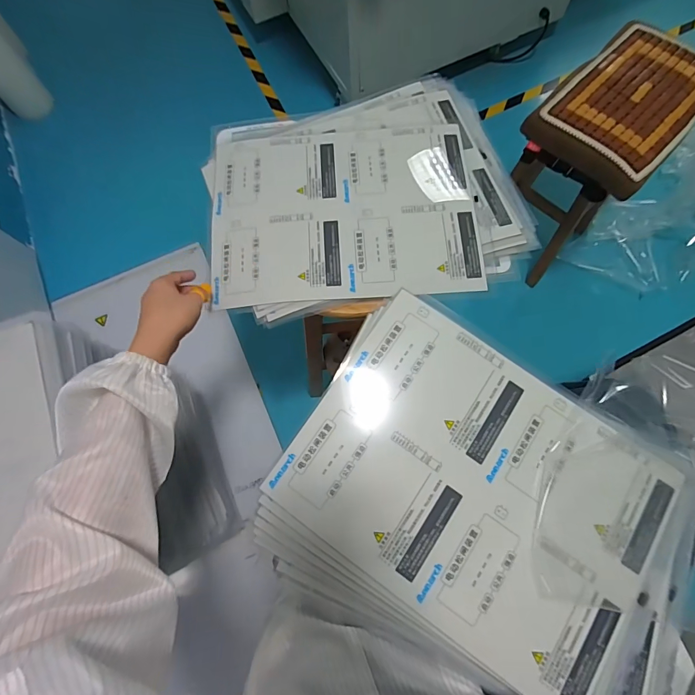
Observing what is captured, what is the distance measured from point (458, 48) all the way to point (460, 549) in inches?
61.57

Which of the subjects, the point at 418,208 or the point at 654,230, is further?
the point at 654,230

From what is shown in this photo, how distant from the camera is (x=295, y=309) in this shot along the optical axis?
507mm

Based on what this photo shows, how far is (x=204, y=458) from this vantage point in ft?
2.939

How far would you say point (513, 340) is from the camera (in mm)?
1301

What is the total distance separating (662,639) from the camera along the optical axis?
15.00 inches

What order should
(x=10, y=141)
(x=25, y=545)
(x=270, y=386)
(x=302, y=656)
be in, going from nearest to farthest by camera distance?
(x=25, y=545), (x=302, y=656), (x=270, y=386), (x=10, y=141)

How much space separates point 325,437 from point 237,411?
0.837 m

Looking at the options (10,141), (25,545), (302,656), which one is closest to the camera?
(25,545)

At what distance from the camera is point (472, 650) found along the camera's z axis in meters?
0.373

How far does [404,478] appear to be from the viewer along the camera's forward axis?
40.8 cm

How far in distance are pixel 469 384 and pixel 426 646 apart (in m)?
0.263

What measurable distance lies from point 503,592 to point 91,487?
0.393 m

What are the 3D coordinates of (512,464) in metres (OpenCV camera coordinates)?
(0.177, 0.126, 0.417)

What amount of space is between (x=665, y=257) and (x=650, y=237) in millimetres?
75

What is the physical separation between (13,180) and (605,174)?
1937 millimetres

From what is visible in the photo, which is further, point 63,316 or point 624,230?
point 63,316

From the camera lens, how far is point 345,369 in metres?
0.436

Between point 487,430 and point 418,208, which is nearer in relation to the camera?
point 487,430

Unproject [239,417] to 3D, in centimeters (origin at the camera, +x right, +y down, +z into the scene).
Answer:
(-32.9, 21.5, 119.1)

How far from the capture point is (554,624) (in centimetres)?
37.9

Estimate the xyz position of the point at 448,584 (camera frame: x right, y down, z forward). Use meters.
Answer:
(0.101, 0.236, 0.387)

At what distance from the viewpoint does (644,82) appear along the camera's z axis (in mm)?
757
